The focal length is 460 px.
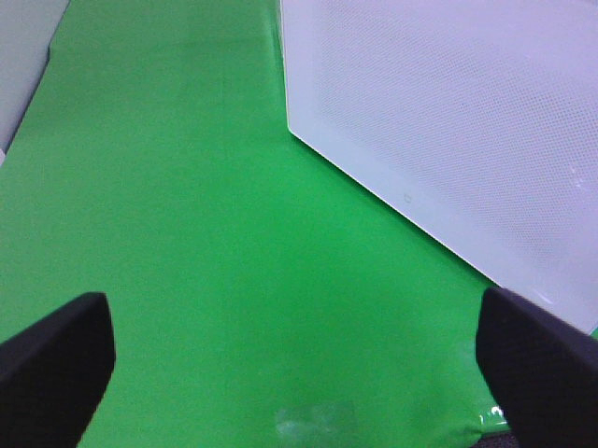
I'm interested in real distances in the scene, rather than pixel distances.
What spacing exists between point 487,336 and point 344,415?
265 millimetres

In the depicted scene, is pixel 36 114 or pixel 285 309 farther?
pixel 36 114

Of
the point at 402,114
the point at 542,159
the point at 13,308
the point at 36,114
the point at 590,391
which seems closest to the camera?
the point at 590,391

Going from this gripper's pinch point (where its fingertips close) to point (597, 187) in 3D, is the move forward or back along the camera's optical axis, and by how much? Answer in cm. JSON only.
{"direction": "forward", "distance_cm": 15.7}

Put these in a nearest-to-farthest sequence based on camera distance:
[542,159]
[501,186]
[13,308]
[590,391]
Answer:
[590,391]
[542,159]
[501,186]
[13,308]

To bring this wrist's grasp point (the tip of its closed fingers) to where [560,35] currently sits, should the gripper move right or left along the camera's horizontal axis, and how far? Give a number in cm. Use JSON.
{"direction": "right", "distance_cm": 14.0}

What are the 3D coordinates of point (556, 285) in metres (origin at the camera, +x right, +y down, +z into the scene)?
(0.191, 0.060, 0.344)

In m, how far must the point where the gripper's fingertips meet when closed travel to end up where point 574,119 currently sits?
0.229

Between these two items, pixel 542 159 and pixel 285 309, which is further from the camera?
pixel 285 309

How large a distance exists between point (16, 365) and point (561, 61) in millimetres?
280

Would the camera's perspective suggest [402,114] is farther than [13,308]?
No

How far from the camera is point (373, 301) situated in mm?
409

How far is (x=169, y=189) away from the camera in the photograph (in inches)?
19.95

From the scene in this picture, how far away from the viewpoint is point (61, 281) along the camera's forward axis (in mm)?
437

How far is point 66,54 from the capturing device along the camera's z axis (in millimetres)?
691

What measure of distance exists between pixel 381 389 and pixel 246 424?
10.7 centimetres

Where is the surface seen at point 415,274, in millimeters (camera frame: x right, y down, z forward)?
(108, 66, 425)

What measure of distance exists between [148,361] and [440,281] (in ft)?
0.862

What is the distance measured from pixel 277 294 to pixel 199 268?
8.2 centimetres

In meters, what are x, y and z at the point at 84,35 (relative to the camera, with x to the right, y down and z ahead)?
(-0.331, -0.263, 0.724)

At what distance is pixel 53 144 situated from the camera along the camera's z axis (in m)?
0.563

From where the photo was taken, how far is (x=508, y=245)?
363mm

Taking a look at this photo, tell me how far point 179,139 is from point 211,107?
67mm

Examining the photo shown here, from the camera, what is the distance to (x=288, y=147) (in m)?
0.541

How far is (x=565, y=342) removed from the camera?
0.090m

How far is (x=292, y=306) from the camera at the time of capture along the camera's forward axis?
16.12 inches

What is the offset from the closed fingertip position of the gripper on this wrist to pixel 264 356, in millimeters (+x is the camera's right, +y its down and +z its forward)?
(-27, 94, 261)
